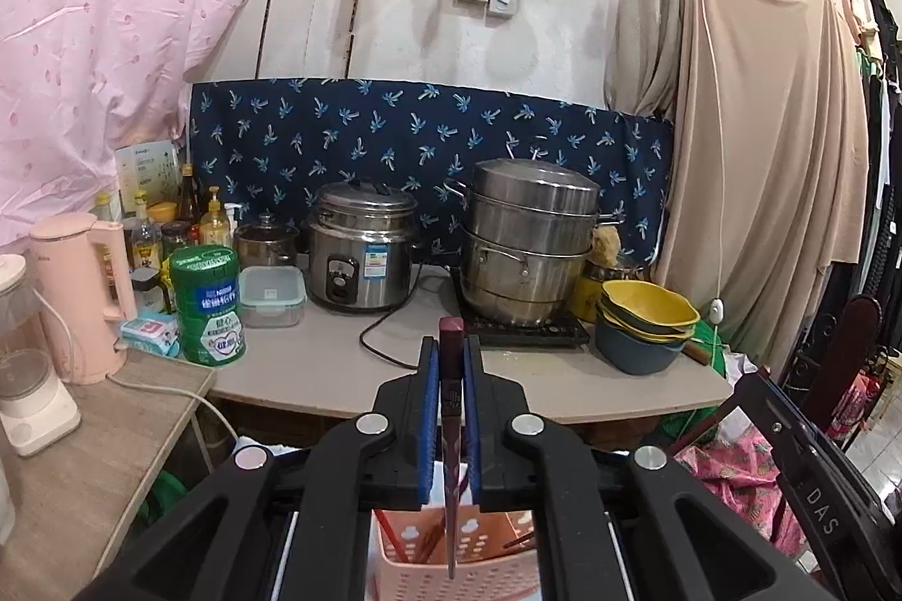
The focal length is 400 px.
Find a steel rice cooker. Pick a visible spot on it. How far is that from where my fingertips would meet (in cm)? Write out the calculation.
Where the fingertips would meet: at (449, 346), depth: about 13.1 cm
Steel rice cooker: at (361, 253), depth: about 80.9 cm
Ahead = object depth - fingertip depth = 80.9 - 13.1 = 67.8 cm
Right of the fingertips: about -18.3 cm
Down from the fingertips: about -1.3 cm
Distance = sqrt(ahead^2 + right^2 + down^2) = sqrt(67.8^2 + (-18.3)^2 + (-1.3)^2) = 70.2 cm
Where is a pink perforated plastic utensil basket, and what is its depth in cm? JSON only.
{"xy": [464, 566], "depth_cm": 23.5}
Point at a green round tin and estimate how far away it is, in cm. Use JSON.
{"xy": [208, 306], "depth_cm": 55.1}
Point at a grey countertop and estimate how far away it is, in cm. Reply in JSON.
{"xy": [334, 373], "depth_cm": 64.7}
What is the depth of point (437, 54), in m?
1.08
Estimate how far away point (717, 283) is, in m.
1.09
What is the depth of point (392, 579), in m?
0.24
